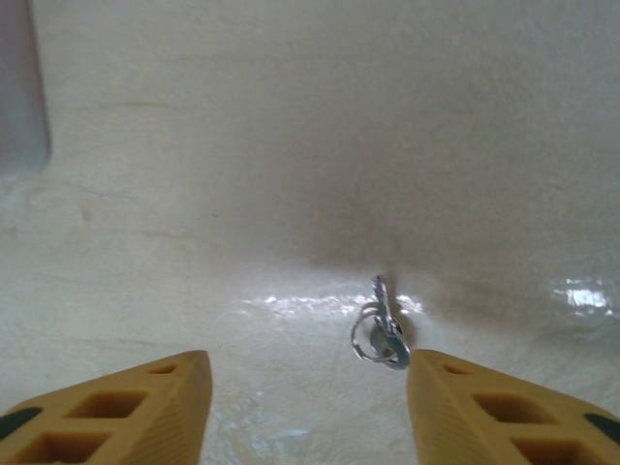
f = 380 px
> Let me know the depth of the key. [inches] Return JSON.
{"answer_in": 4.6}
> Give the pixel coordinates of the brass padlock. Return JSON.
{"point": null}
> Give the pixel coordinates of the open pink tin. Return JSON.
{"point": null}
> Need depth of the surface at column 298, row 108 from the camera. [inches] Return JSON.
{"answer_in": 4.1}
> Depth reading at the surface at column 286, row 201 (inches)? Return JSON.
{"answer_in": 4.5}
